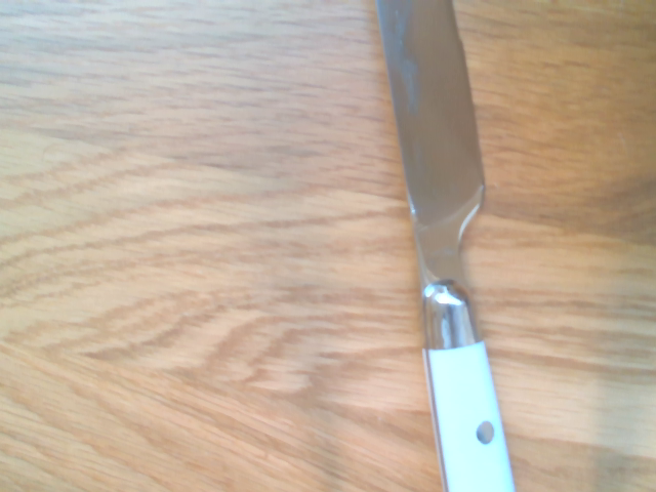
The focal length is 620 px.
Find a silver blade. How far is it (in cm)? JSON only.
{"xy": [424, 55], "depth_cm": 13.7}
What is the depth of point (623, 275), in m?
0.14
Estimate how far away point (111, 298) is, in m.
0.14
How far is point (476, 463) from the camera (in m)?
0.13
